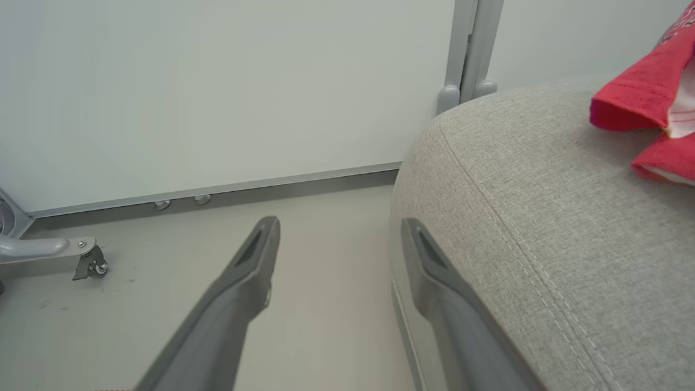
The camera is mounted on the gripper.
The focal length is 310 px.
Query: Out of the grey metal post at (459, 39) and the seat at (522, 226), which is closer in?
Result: the seat
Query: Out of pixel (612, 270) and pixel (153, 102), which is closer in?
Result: pixel (612, 270)
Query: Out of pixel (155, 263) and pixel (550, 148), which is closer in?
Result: pixel (550, 148)
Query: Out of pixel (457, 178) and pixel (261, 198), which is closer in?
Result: pixel (457, 178)
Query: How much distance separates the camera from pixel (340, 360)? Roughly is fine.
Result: 448 mm
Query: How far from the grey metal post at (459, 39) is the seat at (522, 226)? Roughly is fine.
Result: 435 mm
